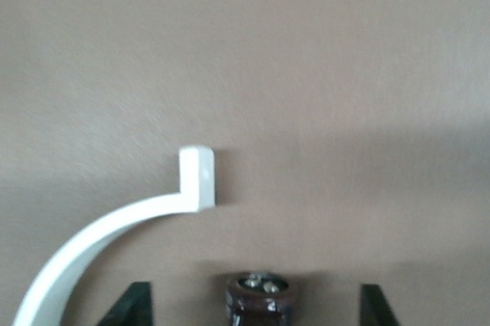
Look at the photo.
hand move to the white curved bracket:
Left: 9.2 cm, down: 0.8 cm, forward: 0.2 cm
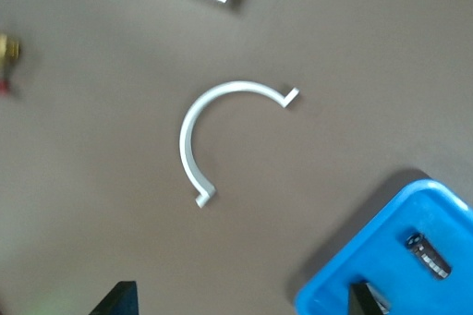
hand move to the white curved bracket at [205, 189]:
Left: 7.1 cm, up: 0.3 cm, forward: 31.9 cm
